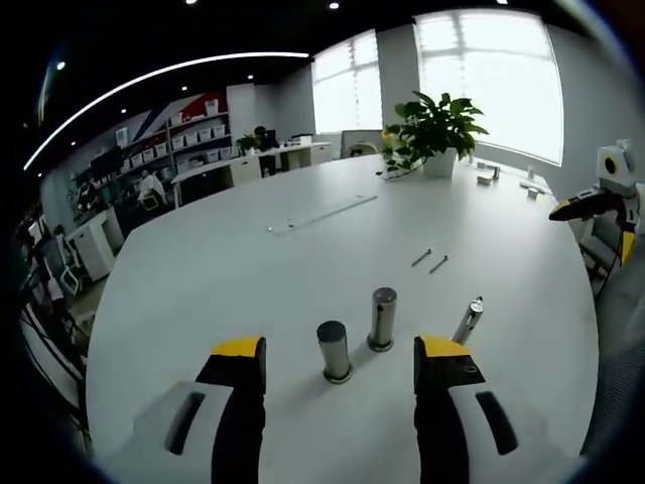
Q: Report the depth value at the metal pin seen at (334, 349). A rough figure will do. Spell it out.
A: One hundred thirty-one millimetres
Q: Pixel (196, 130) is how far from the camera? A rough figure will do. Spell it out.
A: Three thousand five hundred fifty-five millimetres
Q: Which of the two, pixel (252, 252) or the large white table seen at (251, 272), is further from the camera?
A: Pixel (252, 252)
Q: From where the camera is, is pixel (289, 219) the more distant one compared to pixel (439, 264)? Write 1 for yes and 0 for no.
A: 1
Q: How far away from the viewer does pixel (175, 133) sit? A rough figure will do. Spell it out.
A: Three thousand two hundred sixty-two millimetres
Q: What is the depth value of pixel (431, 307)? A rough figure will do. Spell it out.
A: Two hundred twenty-two millimetres
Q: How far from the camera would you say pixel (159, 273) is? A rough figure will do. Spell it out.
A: Three hundred seven millimetres
